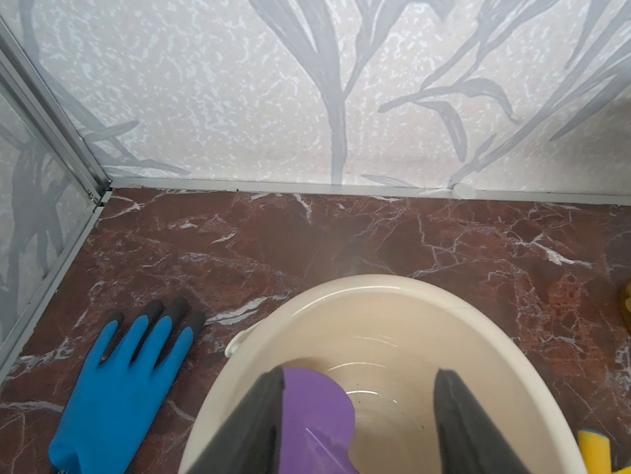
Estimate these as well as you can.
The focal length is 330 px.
Query: After turning the image 90 degrees counterclockwise, is the purple trowel @ <316, 418> below or above the blue glove @ <120, 392>?
[A] below
[B] above
Result: B
Query: If the blue glove @ <120, 392> and the purple trowel @ <316, 418> were packed into a tray keeping their left-to-right order from the photo, which end would the blue glove @ <120, 392> go in, right or left?
[A] right
[B] left
Result: B
